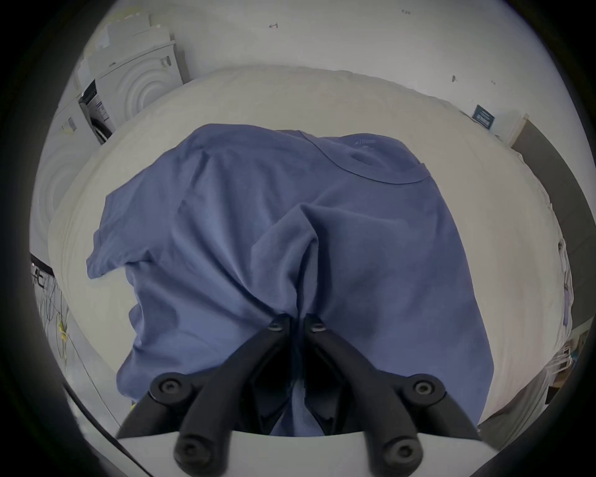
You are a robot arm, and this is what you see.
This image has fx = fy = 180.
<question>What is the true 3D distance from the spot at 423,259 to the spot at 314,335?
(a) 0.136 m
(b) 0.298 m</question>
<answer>a</answer>
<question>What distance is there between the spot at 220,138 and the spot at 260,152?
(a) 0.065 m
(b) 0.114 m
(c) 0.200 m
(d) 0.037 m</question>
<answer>a</answer>
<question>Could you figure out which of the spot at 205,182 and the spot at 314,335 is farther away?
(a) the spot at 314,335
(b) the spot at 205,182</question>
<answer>b</answer>
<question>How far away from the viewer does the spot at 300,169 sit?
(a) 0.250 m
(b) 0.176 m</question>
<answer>b</answer>
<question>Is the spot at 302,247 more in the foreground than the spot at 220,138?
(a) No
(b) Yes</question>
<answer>b</answer>
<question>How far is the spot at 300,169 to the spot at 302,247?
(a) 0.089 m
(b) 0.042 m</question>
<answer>a</answer>
